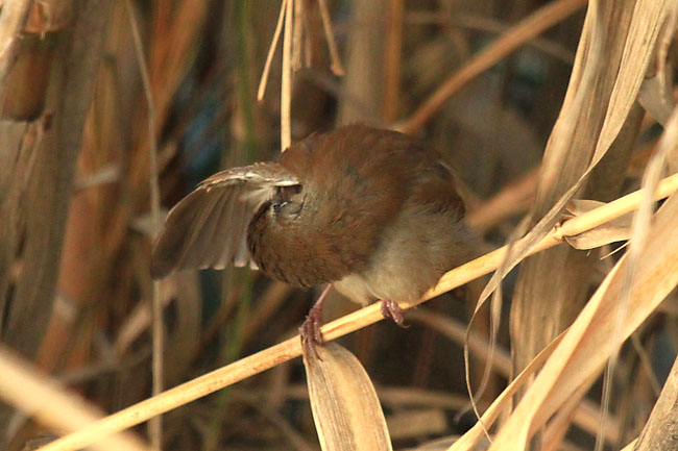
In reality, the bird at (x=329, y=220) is 0.06 metres wide.
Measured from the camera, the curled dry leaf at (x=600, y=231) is 0.29 metres away.
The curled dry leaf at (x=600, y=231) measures 0.01 metres across.
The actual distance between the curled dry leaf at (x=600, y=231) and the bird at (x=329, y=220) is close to 0.09 metres.
